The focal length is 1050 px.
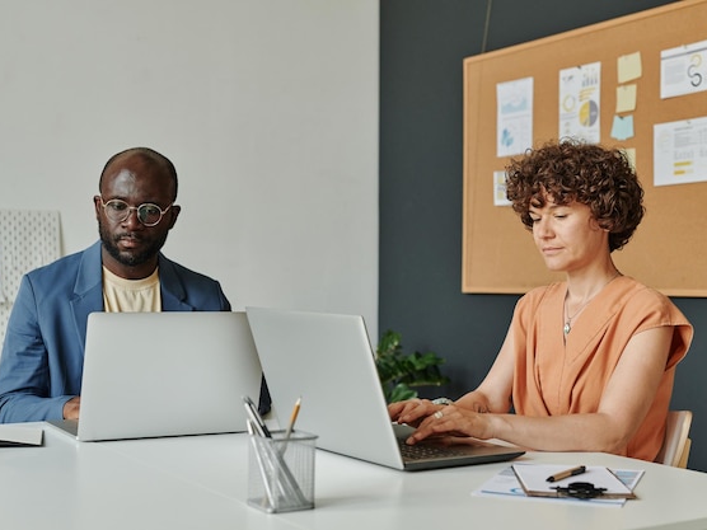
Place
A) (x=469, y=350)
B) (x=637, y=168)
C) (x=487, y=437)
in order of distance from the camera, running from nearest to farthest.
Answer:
(x=487, y=437) < (x=637, y=168) < (x=469, y=350)

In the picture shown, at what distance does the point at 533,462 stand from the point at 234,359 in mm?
662

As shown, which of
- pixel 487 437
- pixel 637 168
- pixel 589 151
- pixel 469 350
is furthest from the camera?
pixel 469 350

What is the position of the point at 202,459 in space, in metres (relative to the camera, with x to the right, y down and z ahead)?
(-0.27, 0.34, 1.84)

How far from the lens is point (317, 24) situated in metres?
5.07

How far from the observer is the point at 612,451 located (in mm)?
2037

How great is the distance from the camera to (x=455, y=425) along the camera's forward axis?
1885 mm

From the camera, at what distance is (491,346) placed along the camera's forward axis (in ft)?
14.9

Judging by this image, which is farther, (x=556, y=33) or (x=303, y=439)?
(x=556, y=33)

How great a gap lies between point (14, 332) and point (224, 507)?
4.18 ft

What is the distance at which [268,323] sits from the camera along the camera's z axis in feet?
6.41

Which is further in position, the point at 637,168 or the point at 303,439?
the point at 637,168

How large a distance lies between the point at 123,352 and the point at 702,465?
2.43m

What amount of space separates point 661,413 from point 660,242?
5.39 ft

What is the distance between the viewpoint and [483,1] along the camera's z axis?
15.1ft

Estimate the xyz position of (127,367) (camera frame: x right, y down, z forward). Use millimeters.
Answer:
(-440, 201, 2032)

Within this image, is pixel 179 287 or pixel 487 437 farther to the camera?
pixel 179 287

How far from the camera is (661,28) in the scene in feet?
12.4

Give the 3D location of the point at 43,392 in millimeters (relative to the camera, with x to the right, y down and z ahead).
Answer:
(-751, 308, 2529)

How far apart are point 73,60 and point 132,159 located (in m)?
2.03

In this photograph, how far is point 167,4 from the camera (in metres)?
4.64

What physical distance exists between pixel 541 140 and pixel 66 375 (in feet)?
7.84

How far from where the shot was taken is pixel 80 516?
4.58 feet
